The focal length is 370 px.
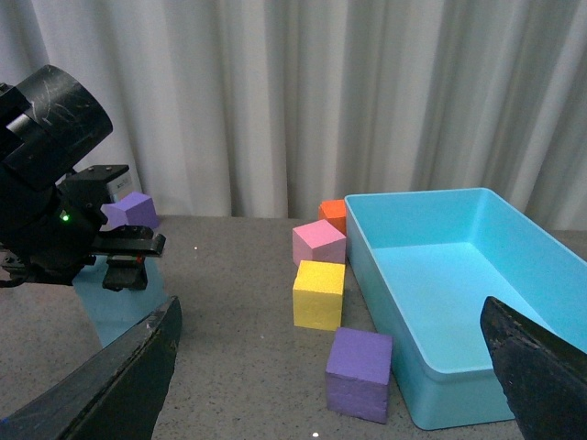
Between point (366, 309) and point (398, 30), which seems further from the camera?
point (398, 30)

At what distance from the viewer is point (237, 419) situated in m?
0.360

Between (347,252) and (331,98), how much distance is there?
26.3 centimetres

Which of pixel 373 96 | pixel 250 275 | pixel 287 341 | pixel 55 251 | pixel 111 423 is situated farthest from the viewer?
pixel 373 96

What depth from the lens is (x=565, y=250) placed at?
0.430 m

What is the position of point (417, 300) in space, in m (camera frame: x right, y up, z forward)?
(0.171, -0.105, 0.504)

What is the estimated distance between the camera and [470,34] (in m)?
0.584

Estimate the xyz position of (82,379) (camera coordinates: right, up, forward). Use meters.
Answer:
(-0.040, -0.029, 0.068)

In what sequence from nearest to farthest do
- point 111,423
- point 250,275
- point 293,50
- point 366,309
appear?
point 111,423
point 366,309
point 250,275
point 293,50

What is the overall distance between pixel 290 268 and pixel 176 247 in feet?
0.672

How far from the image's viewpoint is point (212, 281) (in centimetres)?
54.7

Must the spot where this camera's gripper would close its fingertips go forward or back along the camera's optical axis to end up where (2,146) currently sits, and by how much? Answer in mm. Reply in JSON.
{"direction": "forward", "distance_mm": 137}

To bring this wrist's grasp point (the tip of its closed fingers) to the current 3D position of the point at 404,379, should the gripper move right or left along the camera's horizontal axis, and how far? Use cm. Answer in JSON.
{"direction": "right", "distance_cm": 10.2}

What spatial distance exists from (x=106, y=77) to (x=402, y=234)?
0.549 meters

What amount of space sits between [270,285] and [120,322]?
0.211m

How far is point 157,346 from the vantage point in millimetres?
83

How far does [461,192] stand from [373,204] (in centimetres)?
14.6

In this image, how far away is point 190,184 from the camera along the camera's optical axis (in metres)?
0.686

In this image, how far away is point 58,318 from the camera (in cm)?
48.4

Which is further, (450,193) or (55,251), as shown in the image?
(450,193)

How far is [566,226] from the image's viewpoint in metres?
0.681

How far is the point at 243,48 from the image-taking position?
22.60 inches

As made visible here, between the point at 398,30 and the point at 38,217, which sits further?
the point at 398,30

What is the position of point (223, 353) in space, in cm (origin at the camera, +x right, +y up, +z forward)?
(-8.3, -15.3, 43.1)

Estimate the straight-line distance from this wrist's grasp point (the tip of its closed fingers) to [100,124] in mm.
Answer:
235

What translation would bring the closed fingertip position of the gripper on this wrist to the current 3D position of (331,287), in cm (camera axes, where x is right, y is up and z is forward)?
(3.6, -5.1, 32.7)

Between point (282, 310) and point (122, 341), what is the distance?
0.424 metres
